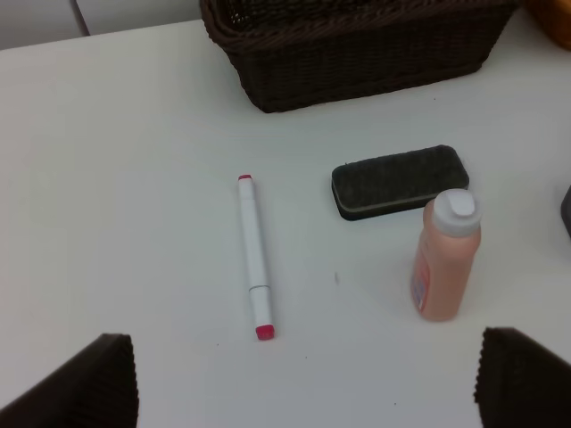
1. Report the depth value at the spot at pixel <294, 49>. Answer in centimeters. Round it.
47 centimeters.
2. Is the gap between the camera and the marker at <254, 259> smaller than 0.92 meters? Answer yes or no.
Yes.
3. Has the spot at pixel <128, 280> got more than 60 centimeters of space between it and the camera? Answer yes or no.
No.
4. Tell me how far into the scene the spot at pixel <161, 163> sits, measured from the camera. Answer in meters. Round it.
0.50 meters.
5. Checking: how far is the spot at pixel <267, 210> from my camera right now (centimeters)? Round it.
46 centimeters.
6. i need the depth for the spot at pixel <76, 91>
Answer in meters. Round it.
0.57 meters.
